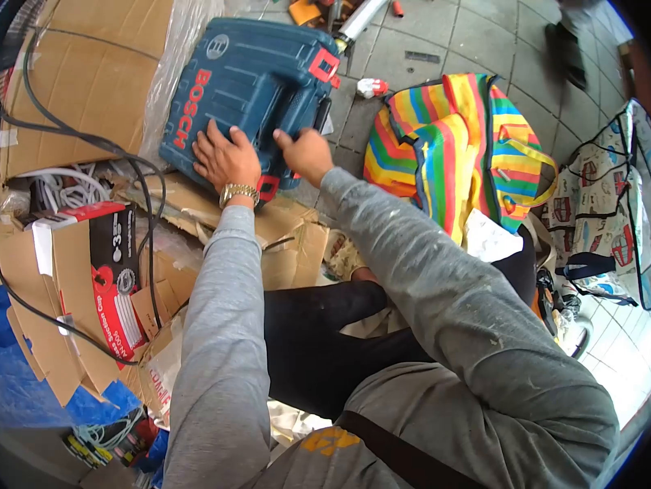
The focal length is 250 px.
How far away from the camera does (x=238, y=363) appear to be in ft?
0.74

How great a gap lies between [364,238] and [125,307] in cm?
51.6

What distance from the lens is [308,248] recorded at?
65.8cm

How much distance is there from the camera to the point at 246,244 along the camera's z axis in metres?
0.34

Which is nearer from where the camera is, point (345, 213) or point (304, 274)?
point (345, 213)

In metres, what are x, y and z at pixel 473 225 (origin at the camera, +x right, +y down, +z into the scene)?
(0.308, -0.037, 0.452)

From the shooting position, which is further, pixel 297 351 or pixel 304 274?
pixel 304 274

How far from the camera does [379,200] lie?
314 millimetres

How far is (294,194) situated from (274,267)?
277 millimetres

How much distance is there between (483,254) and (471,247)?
3.4 cm

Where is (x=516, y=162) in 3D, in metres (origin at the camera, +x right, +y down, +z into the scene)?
(0.436, -0.181, 0.419)

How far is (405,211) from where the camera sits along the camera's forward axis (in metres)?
0.31

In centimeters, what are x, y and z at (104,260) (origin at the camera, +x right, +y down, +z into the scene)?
(-40.9, 3.1, 33.0)

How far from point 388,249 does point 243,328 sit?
0.19 metres

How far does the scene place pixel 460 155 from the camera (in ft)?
1.16

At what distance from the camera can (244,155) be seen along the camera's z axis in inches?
15.24

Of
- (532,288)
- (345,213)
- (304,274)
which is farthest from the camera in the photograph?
(304,274)

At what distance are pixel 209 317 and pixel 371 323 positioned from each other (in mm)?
610

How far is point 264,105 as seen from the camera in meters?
0.42

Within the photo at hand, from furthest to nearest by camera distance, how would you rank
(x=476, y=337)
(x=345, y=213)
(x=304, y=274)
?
1. (x=304, y=274)
2. (x=345, y=213)
3. (x=476, y=337)

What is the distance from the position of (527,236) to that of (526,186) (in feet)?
0.41

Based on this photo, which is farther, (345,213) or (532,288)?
(532,288)

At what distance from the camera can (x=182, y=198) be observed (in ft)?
1.53
